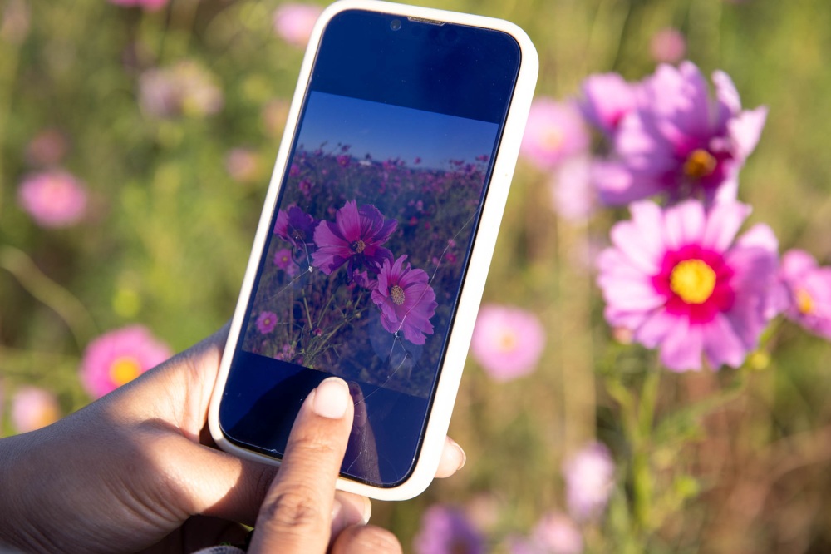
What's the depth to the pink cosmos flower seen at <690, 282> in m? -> 0.400
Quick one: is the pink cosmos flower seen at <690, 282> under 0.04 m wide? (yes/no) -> No
